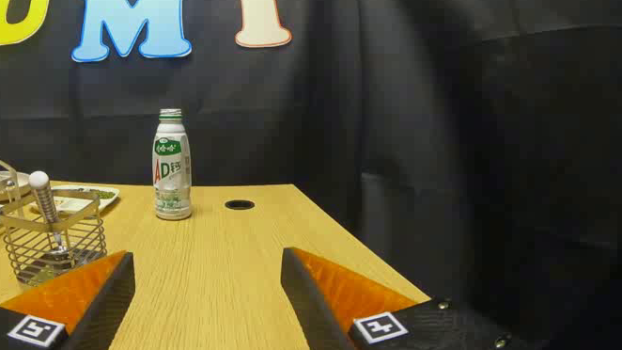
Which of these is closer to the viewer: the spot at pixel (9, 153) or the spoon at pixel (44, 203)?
spoon at pixel (44, 203)
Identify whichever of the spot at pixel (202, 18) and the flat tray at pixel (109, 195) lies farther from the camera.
spot at pixel (202, 18)
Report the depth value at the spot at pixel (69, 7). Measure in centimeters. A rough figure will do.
55
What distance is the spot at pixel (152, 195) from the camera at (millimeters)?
592
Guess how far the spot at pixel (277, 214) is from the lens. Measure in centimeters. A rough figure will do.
54
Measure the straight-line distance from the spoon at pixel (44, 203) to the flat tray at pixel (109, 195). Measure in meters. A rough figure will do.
0.42
